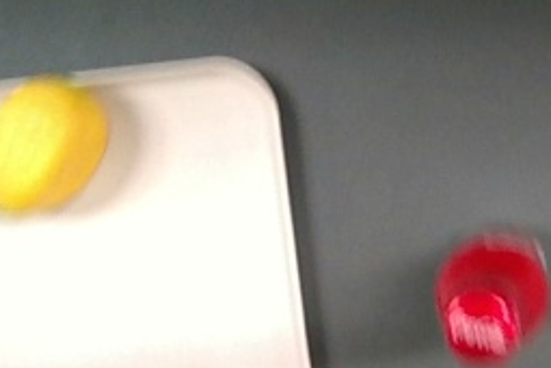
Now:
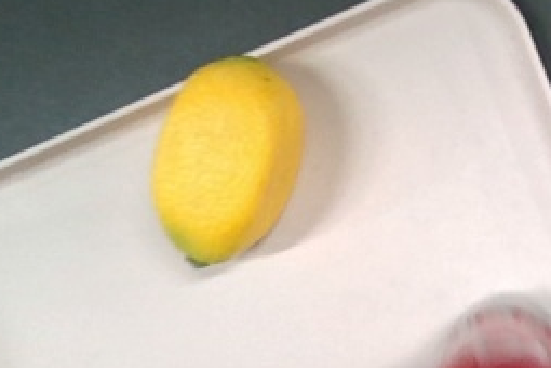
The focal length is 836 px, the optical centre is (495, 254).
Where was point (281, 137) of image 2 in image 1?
[75, 143]
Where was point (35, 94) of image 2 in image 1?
out of view
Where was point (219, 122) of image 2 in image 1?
[31, 122]
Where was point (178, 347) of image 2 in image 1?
out of view
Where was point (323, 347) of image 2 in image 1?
[82, 295]
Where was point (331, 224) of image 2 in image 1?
[111, 209]
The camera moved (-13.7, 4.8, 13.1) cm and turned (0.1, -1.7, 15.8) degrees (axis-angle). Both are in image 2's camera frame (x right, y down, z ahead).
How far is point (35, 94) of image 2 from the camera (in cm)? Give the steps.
In image 1: out of view, so can't triangulate
Estimated depth ~ 35.8 cm
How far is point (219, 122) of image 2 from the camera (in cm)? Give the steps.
In image 1: (31, 122)
Lens distortion: too large to triangulate
Estimated depth ~ 30.9 cm
